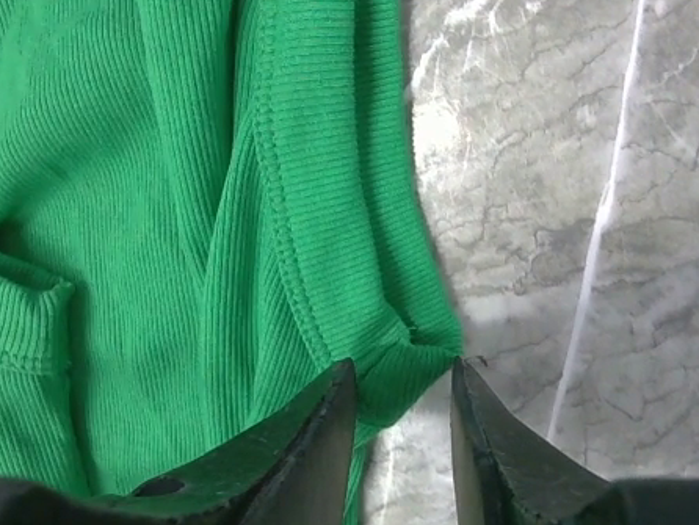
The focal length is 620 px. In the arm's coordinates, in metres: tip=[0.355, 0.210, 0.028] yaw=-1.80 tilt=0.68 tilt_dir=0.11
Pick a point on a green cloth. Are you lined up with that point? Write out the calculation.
Green cloth: pixel (165, 218)
Spot straight below the gripper: (406, 372)
Offset right in the picture ≈ -0.068 m
Offset up in the picture ≈ 0.036 m
Picture right, in the arm's axes = (cos(yaw), sin(yaw)) = (cos(-1.80), sin(-1.80)) = (-0.227, -0.974)
Picture up, in the arm's axes = (-sin(yaw), cos(yaw)) = (0.974, -0.227)
Move = offset right * picture right + offset up * picture up = -0.068 * (-0.227, -0.974) + 0.036 * (0.974, -0.227) = (0.051, 0.058) m
Goal = tip + move = (0.355, 0.210) + (0.051, 0.058) = (0.406, 0.268) m
Length of the move = sqrt(0.051^2 + 0.058^2) = 0.077 m
Lined up (within 0.02 m)? 0.077 >= 0.02, so no
